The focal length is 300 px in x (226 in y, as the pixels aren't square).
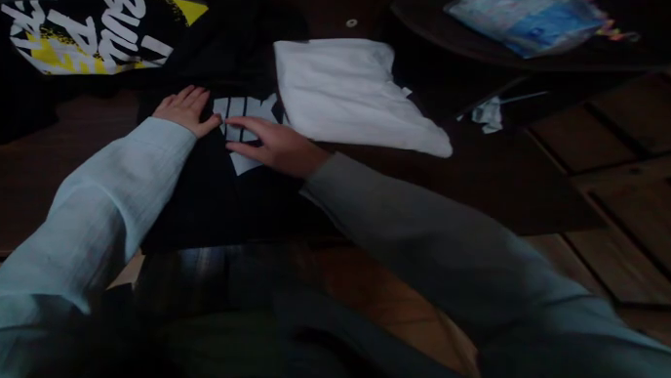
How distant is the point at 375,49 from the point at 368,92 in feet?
0.49

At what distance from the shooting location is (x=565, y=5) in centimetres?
43.9

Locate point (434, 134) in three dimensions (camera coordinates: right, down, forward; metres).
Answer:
(0.139, -0.110, 0.520)

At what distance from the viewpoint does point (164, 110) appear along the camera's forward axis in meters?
0.35

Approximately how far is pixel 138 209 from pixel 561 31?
558 millimetres

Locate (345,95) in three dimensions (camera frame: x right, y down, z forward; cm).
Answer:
(2.2, -18.6, 47.7)

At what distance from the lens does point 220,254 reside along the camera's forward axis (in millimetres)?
526

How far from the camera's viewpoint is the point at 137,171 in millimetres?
275

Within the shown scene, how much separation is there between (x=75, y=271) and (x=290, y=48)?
496 mm

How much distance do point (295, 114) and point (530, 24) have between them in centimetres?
30.8

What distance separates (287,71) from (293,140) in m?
0.21

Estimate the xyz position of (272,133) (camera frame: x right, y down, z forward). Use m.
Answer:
(-0.061, -0.075, 0.322)

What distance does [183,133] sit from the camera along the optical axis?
336 millimetres

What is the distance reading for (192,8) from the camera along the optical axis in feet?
1.02

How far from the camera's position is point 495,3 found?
451mm

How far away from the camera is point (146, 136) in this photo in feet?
1.00

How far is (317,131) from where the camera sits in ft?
1.40

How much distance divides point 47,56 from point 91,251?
0.34m
